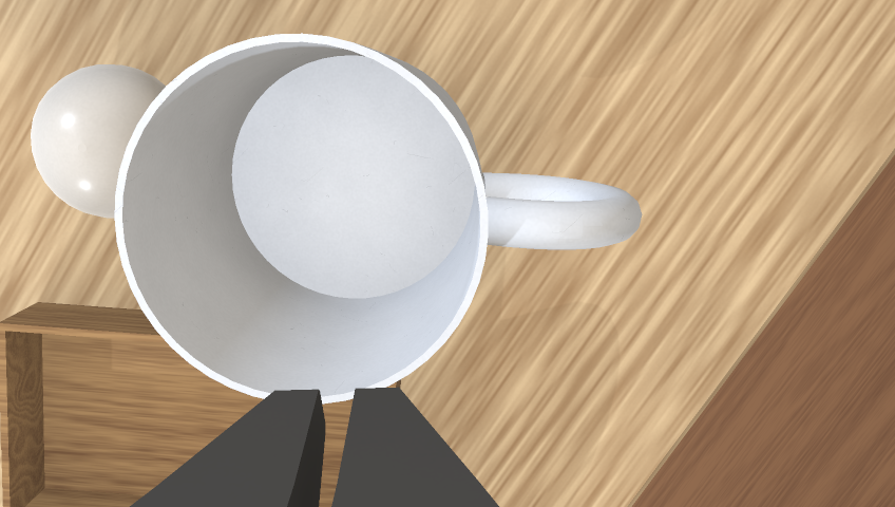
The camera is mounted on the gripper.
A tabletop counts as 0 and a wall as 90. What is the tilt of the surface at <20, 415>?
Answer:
Approx. 90°.
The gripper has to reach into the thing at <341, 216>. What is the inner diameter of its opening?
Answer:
Approx. 7cm.
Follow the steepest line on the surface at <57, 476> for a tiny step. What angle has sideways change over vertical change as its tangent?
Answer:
Approx. 90°.
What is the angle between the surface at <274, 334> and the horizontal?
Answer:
Approx. 89°.
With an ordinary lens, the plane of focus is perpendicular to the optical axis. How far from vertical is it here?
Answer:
Approx. 79°.
